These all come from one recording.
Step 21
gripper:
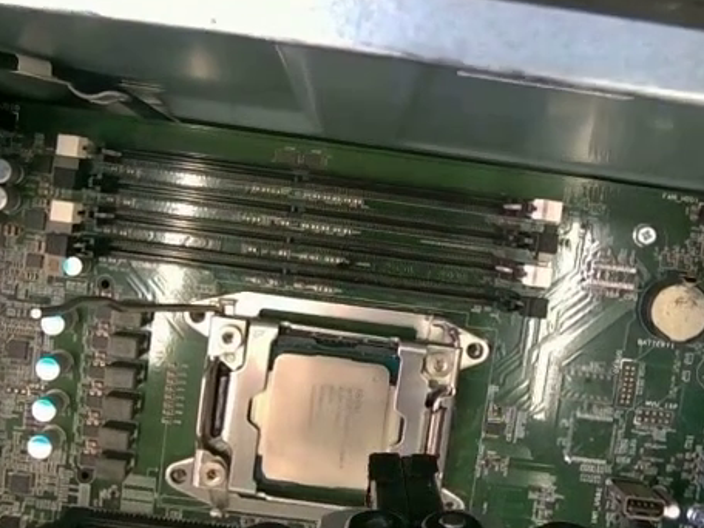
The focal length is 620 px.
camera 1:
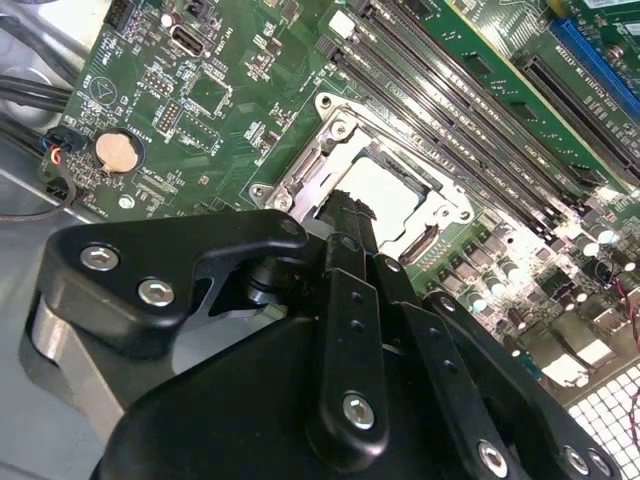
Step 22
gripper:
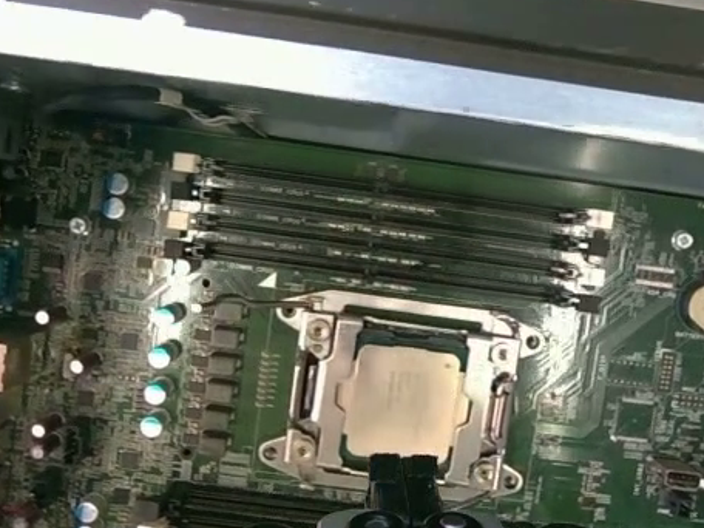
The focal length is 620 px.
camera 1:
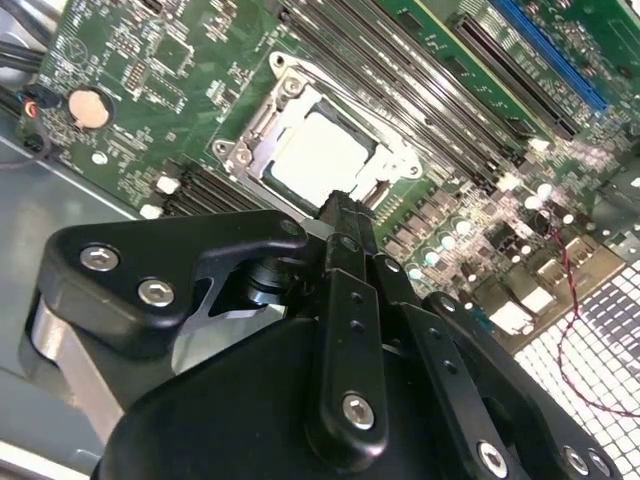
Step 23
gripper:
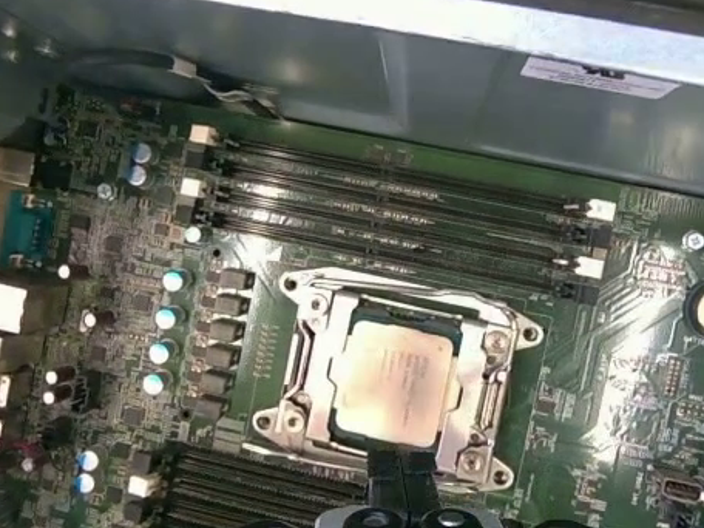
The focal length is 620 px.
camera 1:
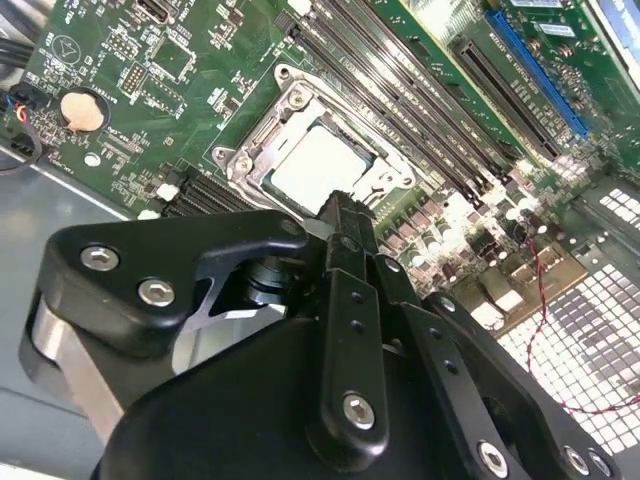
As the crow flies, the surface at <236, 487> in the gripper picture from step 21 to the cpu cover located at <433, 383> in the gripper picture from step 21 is 7.3 cm.
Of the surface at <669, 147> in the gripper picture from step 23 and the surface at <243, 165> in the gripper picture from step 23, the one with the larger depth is the surface at <243, 165> in the gripper picture from step 23.
